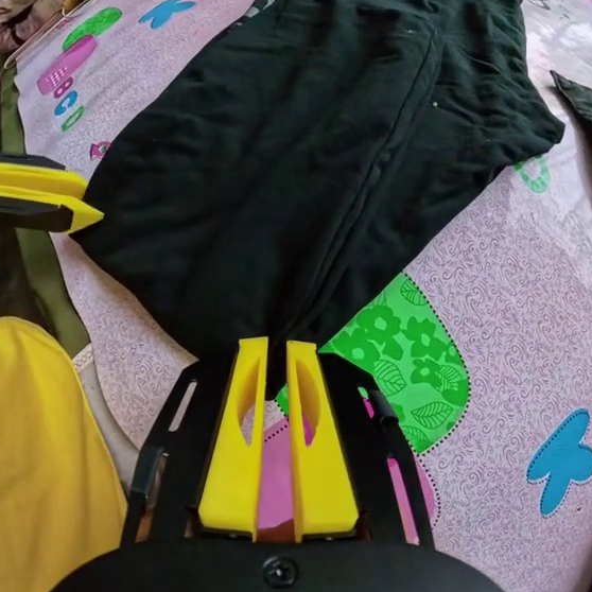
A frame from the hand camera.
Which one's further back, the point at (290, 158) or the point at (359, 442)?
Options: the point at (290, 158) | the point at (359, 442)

the point at (290, 158)

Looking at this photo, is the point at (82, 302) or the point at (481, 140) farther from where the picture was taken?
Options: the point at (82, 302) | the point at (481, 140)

the point at (82, 302)

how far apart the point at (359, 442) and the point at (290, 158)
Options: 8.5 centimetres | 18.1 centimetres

18.1 centimetres

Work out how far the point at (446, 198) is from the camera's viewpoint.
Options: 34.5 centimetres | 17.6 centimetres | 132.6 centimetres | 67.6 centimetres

17.6 centimetres

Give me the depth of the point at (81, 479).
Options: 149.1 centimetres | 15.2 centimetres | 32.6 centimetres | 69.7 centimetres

15.2 centimetres

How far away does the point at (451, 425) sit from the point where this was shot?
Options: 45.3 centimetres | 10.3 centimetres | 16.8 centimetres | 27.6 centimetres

16.8 centimetres

